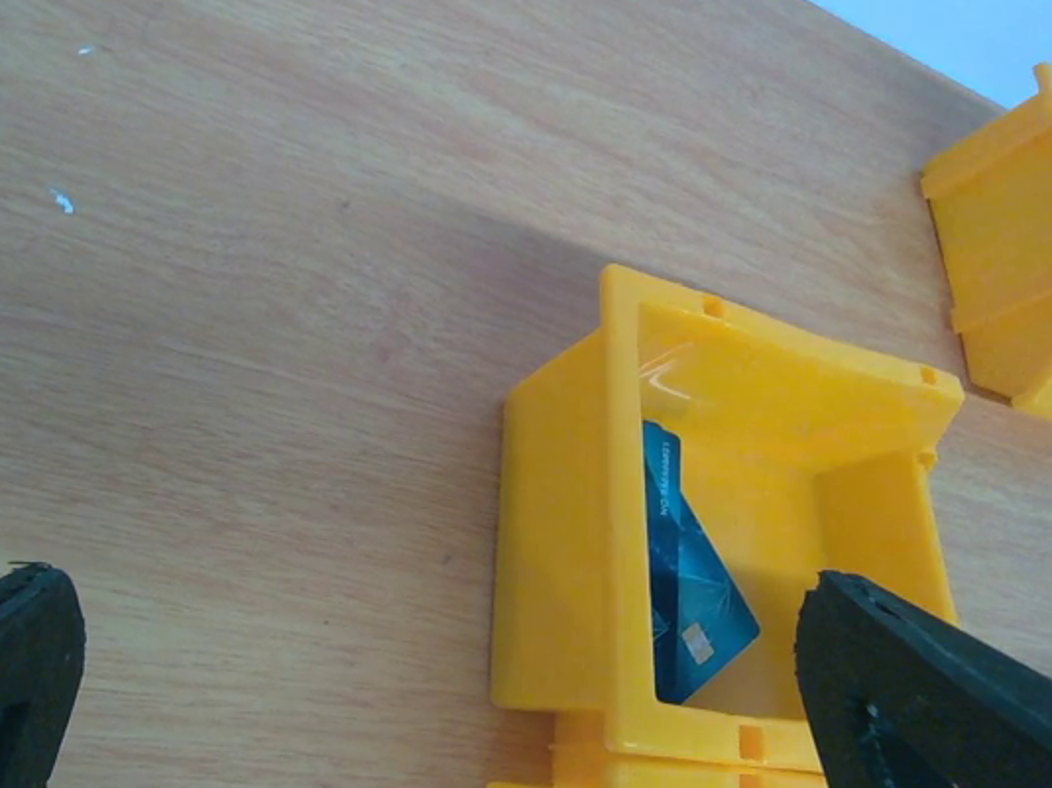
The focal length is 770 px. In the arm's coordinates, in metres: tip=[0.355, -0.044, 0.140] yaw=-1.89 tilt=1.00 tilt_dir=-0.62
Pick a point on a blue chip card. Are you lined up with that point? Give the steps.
Blue chip card: pixel (691, 568)
Going straight down, the gripper lands at: (227, 676)
Offset right in the image ~ 0.141 m
Offset up in the image ~ 0.038 m
Image right, in the arm's axes = (cos(yaw), sin(yaw)) = (cos(-1.89), sin(-1.89)) = (-0.314, -0.949)
Image up, in the arm's axes = (-sin(yaw), cos(yaw)) = (0.949, -0.314)
Move = offset right * image right + offset up * image up = 0.141 * (-0.314, -0.949) + 0.038 * (0.949, -0.314) = (-0.008, -0.146) m
Target = tip + move = (0.355, -0.044) + (-0.008, -0.146) = (0.347, -0.190) m
Length of the move = sqrt((-0.008)**2 + (-0.146)**2) = 0.146 m
Lined up (within 0.02 m)? 0.146 >= 0.02, so no
